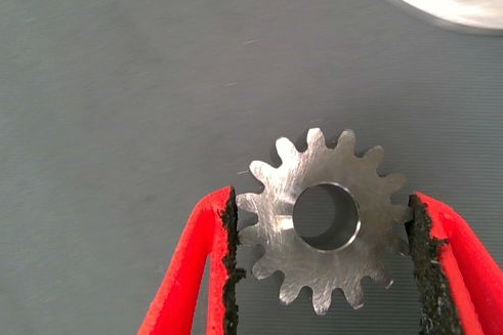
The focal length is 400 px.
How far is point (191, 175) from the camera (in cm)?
13.9
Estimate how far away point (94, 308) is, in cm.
13.2
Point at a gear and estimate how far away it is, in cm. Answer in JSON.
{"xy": [322, 267], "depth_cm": 8.9}
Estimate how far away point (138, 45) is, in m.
0.145
